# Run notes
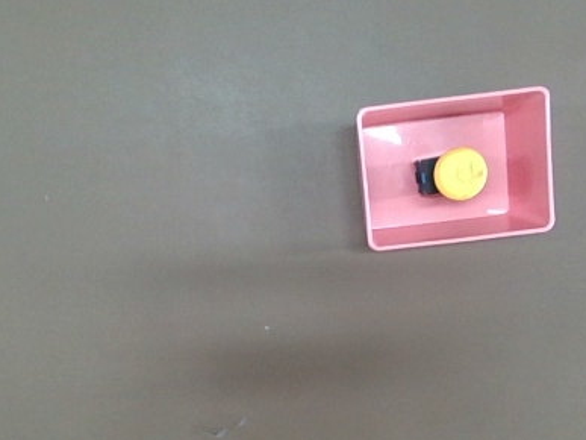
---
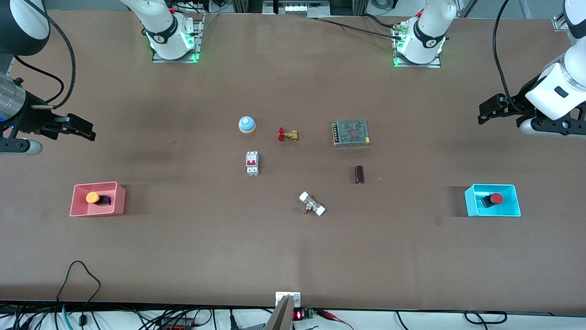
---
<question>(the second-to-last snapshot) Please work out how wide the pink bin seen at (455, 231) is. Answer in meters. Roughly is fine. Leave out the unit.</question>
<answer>0.15</answer>
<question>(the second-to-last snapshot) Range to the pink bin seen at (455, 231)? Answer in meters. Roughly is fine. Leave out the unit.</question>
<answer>0.48</answer>
